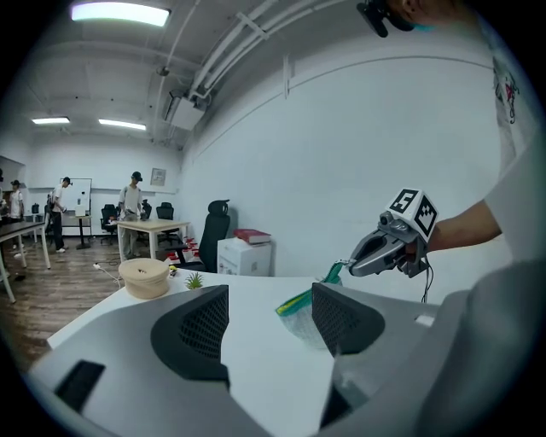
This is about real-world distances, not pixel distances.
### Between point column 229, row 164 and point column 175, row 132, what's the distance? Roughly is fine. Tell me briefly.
It comes to 3.3m.

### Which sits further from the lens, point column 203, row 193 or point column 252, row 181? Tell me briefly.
Probably point column 203, row 193.

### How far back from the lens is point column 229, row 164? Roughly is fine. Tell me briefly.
I'd estimate 1.4m.

